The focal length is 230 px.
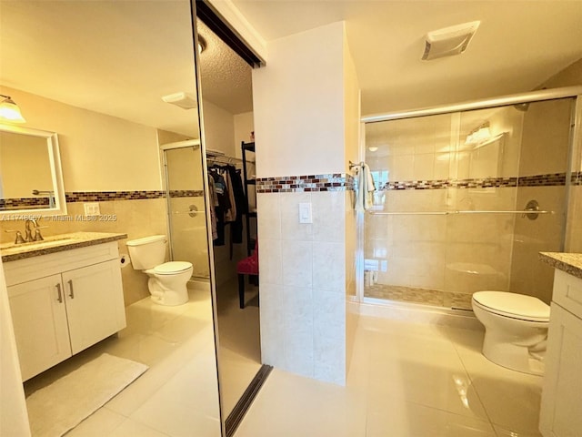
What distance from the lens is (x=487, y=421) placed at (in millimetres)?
1230

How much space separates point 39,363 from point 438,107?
9.40ft

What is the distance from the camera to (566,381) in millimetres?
976

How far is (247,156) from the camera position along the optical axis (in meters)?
3.06

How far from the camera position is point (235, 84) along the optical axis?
2.26 metres

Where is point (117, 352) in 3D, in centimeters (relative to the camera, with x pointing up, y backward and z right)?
(-57, -99, -74)

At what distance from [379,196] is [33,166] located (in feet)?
9.41

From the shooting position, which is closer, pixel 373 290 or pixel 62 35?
pixel 62 35

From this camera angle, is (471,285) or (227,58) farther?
(471,285)

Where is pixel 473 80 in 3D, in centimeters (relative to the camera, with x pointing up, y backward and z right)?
(121, -204, 160)

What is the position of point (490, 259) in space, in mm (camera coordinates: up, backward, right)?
(-448, -2570, 2210)

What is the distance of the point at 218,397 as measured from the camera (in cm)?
110

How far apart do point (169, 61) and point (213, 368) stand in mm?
1514

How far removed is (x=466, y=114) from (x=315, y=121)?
2.18 metres

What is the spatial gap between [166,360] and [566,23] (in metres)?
2.98

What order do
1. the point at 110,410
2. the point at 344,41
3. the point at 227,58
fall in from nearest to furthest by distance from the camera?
the point at 110,410 < the point at 344,41 < the point at 227,58

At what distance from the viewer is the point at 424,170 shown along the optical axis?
8.90ft

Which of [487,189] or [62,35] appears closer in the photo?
[62,35]

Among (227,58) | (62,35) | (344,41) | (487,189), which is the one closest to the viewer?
(62,35)

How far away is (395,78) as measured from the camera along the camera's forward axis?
6.52 feet

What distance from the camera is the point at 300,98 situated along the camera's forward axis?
4.56 feet

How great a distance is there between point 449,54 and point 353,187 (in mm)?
1078

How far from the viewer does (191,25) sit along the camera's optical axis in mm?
930
